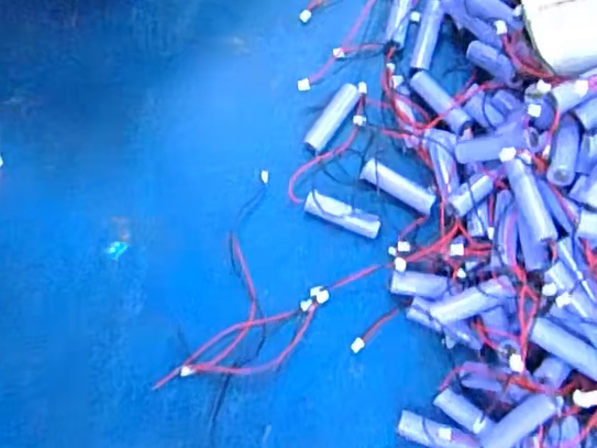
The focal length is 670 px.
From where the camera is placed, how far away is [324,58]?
1.477 feet

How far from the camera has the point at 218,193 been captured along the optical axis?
1.449 ft

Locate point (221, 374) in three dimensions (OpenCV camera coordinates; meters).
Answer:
(-0.046, 0.091, 0.415)

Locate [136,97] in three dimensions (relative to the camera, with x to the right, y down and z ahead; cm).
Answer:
(-10.8, -8.5, 45.8)

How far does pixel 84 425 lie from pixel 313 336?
147mm

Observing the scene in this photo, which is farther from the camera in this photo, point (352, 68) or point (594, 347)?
point (352, 68)

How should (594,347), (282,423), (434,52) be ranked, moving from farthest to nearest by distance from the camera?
(434,52) > (282,423) > (594,347)

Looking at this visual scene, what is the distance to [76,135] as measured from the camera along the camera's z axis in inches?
17.77

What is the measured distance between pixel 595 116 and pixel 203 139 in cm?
24.5

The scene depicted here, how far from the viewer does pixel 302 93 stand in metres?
0.45

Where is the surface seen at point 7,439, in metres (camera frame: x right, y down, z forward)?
(-0.174, 0.129, 0.423)

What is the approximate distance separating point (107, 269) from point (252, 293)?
9.2 centimetres

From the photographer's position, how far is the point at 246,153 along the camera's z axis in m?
0.45

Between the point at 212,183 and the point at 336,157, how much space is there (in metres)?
0.08

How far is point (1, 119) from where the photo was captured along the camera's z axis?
44.7 cm

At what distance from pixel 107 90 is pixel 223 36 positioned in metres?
0.09

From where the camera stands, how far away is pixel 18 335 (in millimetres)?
432

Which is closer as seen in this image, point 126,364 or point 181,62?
point 126,364

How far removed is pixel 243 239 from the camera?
1.424 ft

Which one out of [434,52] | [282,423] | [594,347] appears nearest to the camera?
[594,347]

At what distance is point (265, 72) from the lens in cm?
45.6

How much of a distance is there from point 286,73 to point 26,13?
177 mm

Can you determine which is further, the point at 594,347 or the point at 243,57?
the point at 243,57
